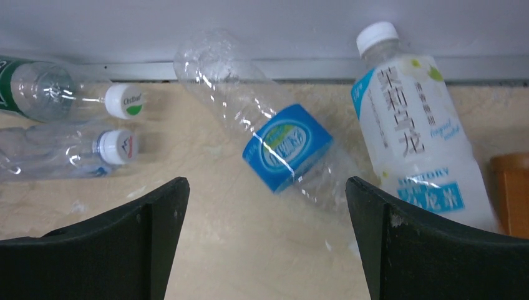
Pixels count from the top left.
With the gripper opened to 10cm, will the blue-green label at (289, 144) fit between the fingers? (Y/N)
Y.
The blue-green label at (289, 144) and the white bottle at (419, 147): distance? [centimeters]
~8.2cm.
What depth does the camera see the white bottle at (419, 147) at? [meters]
~0.167m.
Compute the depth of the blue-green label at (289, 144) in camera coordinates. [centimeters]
~18.5cm.
